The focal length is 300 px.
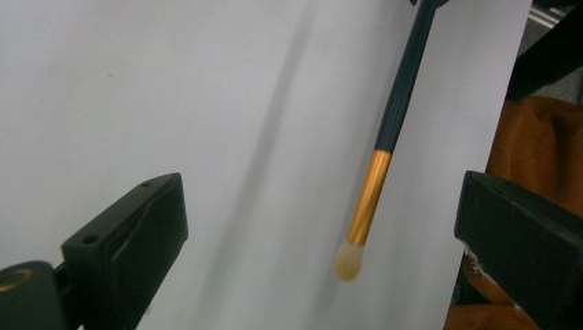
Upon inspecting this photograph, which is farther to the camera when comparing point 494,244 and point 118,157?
point 118,157

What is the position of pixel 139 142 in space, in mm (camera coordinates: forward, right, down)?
(164, -84, -13)

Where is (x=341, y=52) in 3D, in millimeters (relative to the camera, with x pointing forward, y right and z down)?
(193, 32, -73)

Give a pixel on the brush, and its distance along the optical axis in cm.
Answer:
(384,138), 11.4 cm

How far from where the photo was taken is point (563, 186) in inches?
9.05

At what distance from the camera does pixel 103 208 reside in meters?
0.155

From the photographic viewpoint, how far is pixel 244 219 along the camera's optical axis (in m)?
0.166

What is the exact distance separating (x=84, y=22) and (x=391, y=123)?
0.584 ft

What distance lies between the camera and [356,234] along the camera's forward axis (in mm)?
114

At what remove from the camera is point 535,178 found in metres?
0.242

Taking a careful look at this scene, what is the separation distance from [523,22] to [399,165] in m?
0.154

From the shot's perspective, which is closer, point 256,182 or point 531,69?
point 256,182

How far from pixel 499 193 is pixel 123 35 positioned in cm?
19.7

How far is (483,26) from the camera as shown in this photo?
214mm

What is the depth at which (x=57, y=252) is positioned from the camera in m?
0.149

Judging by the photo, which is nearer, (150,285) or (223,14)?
(150,285)

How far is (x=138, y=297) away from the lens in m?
0.067

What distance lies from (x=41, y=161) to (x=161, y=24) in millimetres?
100
